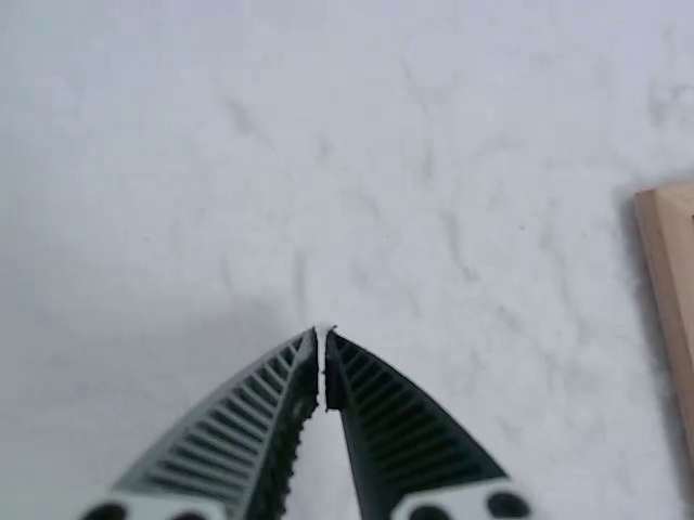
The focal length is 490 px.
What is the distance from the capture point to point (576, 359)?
0.140m

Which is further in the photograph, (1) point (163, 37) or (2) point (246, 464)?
(1) point (163, 37)

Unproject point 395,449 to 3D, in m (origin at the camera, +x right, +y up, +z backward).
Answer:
(0.008, -0.033, -0.086)

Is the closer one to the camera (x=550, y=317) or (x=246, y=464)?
(x=246, y=464)

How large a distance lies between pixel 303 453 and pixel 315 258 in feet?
0.176

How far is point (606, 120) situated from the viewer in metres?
0.141

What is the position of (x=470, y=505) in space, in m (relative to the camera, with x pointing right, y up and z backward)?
(0.018, -0.036, -0.073)

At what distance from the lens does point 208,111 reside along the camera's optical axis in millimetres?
133

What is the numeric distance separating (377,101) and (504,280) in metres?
0.062

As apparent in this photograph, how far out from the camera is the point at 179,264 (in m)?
0.132

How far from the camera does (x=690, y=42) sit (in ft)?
0.469

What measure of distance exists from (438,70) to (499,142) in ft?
0.086

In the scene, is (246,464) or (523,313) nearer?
(246,464)

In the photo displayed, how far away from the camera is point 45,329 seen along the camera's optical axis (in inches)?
5.12

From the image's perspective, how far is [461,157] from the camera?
13.8 centimetres

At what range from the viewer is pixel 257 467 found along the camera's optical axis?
3.18 inches

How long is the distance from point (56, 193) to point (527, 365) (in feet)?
0.450

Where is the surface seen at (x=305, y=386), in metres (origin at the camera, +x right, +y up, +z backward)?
(-0.009, -0.028, -0.108)

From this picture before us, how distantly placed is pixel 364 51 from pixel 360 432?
3.97 inches

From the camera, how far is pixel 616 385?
0.141 metres
